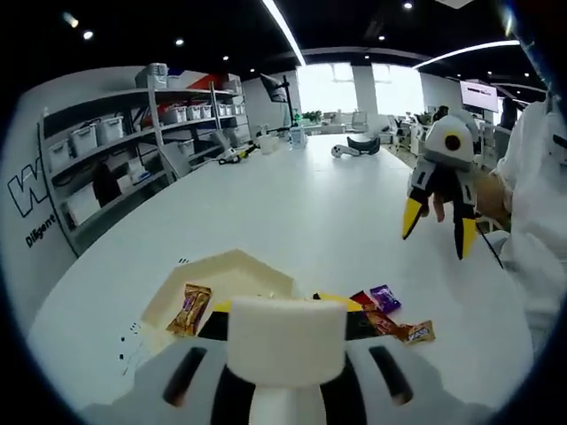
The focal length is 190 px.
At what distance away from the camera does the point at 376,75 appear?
3870 millimetres

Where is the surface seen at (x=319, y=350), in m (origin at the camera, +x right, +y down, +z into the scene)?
(0.010, 0.044, 0.047)

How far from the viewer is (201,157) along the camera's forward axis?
9.964 ft

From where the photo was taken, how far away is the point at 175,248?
13.93 inches

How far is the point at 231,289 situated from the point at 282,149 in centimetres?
110.4

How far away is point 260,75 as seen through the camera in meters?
1.512

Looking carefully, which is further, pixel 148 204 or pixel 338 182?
pixel 148 204

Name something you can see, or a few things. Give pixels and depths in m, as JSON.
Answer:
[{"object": "tray", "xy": [236, 265], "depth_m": 0.267}]

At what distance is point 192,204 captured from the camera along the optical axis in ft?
1.837

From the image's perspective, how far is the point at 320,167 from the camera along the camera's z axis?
700 mm

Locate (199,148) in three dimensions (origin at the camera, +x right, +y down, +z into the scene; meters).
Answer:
(-1.579, -1.151, 2.976)

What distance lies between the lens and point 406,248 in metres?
0.259

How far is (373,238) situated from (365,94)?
557.8 centimetres

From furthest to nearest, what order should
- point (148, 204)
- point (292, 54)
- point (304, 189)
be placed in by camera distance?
point (292, 54)
point (148, 204)
point (304, 189)

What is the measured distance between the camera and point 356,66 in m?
3.887

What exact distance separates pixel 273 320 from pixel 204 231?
39.5 centimetres

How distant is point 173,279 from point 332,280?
23.5 centimetres

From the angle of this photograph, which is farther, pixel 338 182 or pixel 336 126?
pixel 336 126
